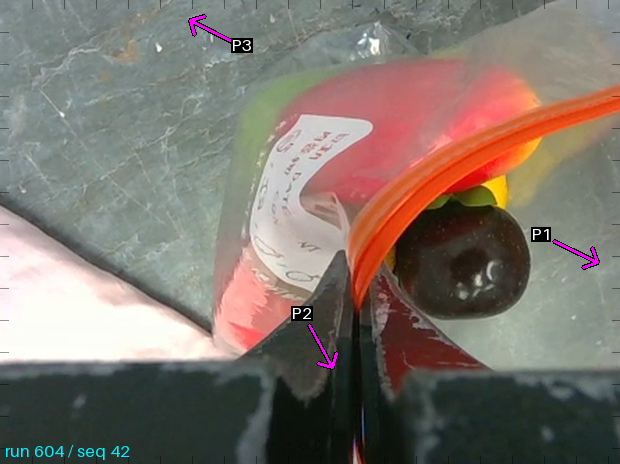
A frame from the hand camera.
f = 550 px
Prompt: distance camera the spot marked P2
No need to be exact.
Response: 8 cm

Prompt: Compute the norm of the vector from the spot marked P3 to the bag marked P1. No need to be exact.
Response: 31 cm

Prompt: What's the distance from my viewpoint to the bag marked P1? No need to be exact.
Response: 35 cm

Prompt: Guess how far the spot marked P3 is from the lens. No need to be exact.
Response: 34 cm

